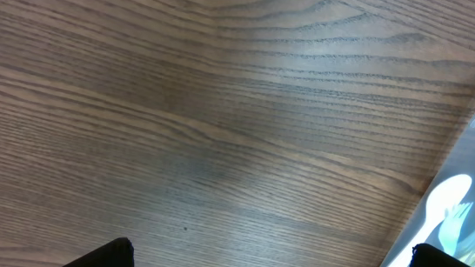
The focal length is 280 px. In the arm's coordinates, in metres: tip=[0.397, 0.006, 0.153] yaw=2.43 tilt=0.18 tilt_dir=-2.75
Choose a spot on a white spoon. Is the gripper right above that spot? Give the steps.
White spoon: pixel (448, 194)
Going straight down, the gripper lands at: (258, 138)
Gap right in the image ≈ 0.180 m
Gap up in the image ≈ -0.054 m
Image right, in the arm's axes = (cos(yaw), sin(yaw)) = (cos(2.43), sin(2.43)) = (-0.757, 0.653)
Image up, in the arm's axes = (-sin(yaw), cos(yaw)) = (-0.653, -0.757)
Move = gap right · image right + gap up · image up = 0.180 · (-0.757, 0.653) + (-0.054) · (-0.653, -0.757) = (-0.101, 0.158) m
Target = tip + move = (0.397, 0.006) + (-0.101, 0.158) = (0.296, 0.164) m
Length of the move = √((-0.101)² + 0.158²) = 0.188 m
Lined up (within 0.02 m)? 0.188 ≥ 0.02, so no
